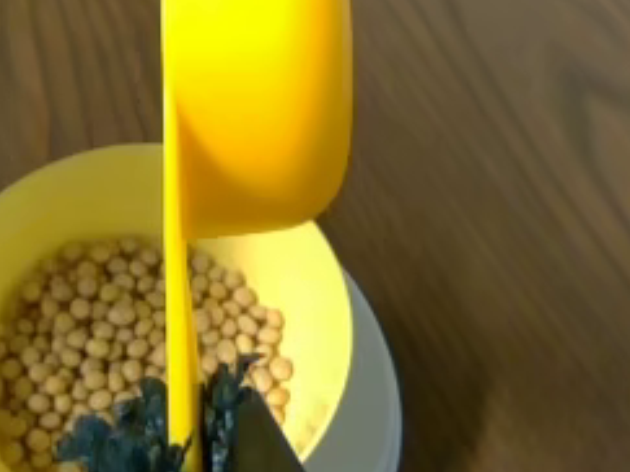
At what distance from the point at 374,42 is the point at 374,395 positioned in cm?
20.1

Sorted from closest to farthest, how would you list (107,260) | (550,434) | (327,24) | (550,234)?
1. (327,24)
2. (107,260)
3. (550,434)
4. (550,234)

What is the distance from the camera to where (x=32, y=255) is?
0.27 metres

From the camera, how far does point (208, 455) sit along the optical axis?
84 millimetres

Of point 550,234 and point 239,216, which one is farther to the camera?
point 550,234

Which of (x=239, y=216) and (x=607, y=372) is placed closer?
(x=239, y=216)

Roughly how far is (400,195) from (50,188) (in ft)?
0.53

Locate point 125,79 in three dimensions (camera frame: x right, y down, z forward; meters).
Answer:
(-0.090, -0.074, 0.387)

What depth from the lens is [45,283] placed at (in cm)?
27.1

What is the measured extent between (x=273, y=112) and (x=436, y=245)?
23.8cm

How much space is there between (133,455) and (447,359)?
0.26 m

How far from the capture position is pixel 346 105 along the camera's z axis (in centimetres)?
13.5

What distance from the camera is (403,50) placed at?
1.364 feet

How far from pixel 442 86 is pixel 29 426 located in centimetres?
24.9

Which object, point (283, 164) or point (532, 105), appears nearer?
point (283, 164)

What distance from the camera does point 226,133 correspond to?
0.416 ft

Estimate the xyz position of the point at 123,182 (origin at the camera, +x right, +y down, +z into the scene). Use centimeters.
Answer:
(-6.3, -1.7, 26.8)

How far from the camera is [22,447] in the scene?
9.47 inches

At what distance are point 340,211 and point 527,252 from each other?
76 mm

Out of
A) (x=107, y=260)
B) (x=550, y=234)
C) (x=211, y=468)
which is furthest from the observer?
(x=550, y=234)

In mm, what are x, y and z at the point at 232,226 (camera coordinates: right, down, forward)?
(-14, -2, 141)

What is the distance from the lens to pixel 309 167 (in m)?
0.13

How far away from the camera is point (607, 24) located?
0.44m
